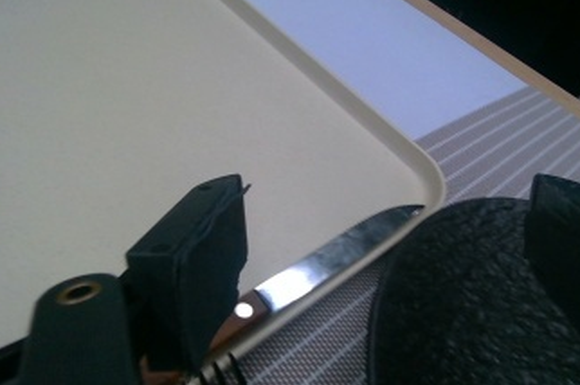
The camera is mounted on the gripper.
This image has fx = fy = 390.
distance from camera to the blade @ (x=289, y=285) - 17 cm.
